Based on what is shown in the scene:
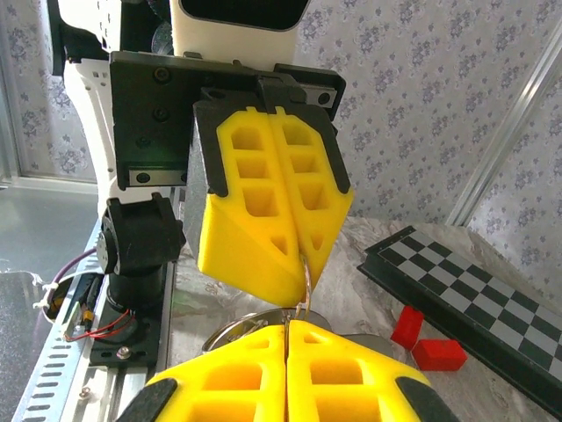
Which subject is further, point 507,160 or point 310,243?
point 507,160

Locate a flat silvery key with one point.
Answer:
(230, 327)

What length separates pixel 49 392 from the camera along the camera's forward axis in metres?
0.34

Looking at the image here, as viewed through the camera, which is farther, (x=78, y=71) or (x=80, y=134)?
(x=80, y=134)

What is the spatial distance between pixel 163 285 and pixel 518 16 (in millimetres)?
825

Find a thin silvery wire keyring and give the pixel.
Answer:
(307, 268)

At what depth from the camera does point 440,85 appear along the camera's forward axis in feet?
2.36

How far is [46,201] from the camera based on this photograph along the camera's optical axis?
581mm

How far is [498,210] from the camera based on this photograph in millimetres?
832

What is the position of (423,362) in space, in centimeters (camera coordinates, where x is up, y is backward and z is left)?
(-20.1, -45.3, -18.8)

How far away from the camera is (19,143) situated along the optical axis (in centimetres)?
61.1

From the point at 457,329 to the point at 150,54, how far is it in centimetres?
54.9

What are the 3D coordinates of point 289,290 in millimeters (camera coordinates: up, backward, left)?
(-23, -101, -2)

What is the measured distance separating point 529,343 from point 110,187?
0.60 meters

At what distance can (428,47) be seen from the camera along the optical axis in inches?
26.44

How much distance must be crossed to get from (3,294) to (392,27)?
0.74 m

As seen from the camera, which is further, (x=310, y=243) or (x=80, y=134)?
(x=80, y=134)

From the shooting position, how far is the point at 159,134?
0.14m

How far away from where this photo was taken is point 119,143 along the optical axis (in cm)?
13.4
